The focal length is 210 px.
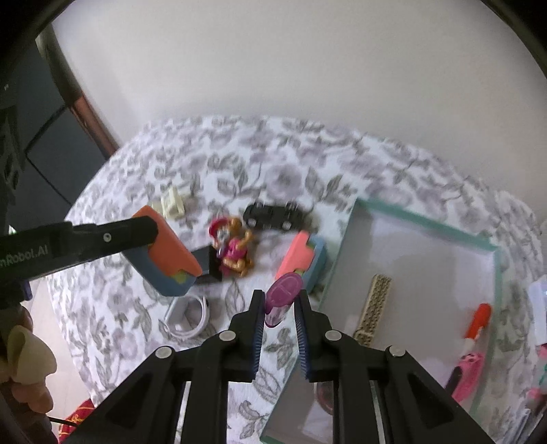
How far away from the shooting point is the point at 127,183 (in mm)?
422

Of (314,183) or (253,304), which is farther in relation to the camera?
(314,183)

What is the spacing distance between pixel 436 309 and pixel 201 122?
2.103 feet

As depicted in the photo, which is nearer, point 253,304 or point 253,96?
point 253,304

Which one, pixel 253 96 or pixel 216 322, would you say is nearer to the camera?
pixel 216 322

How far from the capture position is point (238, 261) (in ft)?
0.770

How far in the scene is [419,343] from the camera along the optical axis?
16.9cm

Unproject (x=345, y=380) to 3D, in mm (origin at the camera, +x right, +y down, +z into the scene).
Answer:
(22, 45, 55)

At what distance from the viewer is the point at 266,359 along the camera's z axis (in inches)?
7.79

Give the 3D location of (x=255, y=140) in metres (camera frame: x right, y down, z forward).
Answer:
(-0.043, -0.198, 0.383)

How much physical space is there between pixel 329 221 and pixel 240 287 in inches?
5.44

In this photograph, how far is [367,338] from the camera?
17.5 cm

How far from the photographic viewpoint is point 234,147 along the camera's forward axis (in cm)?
38.7

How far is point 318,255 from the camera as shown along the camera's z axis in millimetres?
227

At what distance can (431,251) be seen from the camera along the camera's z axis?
215 mm

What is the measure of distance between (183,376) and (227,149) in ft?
1.331

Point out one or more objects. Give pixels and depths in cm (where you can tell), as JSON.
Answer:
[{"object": "orange-capped marker", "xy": [477, 323]}, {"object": "purple tube", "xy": [281, 295], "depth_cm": 11.4}, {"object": "black toy car", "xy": [273, 214], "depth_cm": 25.9}, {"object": "teal-edged white tray", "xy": [424, 222], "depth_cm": 21.5}, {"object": "patterned gold bar", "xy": [374, 307], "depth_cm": 18.8}]

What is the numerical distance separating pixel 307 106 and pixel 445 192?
31.5 cm
